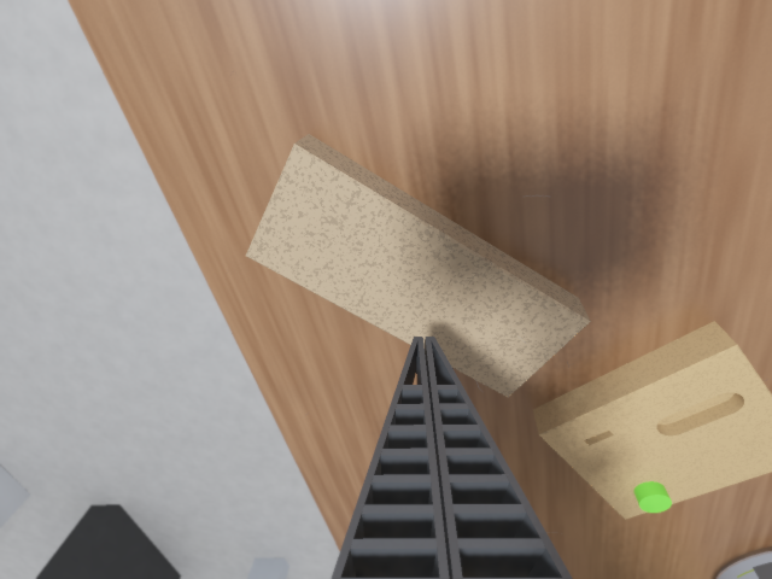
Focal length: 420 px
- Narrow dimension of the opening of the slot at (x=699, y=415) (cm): 1.2 centimetres
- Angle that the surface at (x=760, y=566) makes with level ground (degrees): 90°
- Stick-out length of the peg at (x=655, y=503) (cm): 0.6 centimetres
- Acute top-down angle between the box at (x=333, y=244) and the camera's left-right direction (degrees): 30°
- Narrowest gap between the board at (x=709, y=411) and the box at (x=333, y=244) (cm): 2.8 centimetres
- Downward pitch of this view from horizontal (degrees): 59°
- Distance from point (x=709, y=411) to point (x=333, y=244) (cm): 16.6 centimetres
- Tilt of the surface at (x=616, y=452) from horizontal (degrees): 0°
